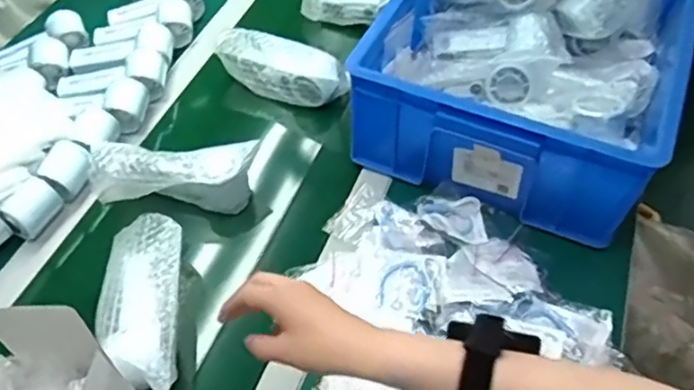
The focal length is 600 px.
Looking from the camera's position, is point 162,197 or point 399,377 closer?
point 399,377

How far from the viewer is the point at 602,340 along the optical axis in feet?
2.045

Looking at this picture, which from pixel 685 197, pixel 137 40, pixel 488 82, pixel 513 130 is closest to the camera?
pixel 513 130

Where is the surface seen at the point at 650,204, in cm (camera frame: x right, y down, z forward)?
(77.8, 2.4, 158.2)

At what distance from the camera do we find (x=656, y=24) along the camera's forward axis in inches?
32.29

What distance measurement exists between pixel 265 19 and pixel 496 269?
57.2cm

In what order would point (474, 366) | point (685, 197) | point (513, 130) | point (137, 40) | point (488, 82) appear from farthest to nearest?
1. point (685, 197)
2. point (137, 40)
3. point (488, 82)
4. point (513, 130)
5. point (474, 366)

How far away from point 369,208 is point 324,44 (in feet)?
1.331

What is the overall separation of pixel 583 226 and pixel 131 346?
511 millimetres

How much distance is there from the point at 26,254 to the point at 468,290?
532 millimetres

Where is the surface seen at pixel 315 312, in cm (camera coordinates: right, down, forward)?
(-2.3, 8.6, 44.1)

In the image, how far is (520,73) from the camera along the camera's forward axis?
2.409ft

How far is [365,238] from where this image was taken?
71.0cm

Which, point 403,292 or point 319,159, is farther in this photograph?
point 319,159

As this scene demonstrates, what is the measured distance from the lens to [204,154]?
74.0 centimetres

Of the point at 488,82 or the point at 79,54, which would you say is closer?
the point at 488,82

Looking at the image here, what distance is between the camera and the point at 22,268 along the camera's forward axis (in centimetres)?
72.7

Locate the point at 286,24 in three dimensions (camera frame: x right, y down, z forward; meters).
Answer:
(-0.101, -0.283, 1.003)

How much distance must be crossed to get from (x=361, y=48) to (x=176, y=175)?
271mm

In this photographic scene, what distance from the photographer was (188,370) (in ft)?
2.194

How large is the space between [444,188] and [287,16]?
43.2cm

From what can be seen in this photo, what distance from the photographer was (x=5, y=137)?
745 millimetres

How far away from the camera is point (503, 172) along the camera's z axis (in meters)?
0.708
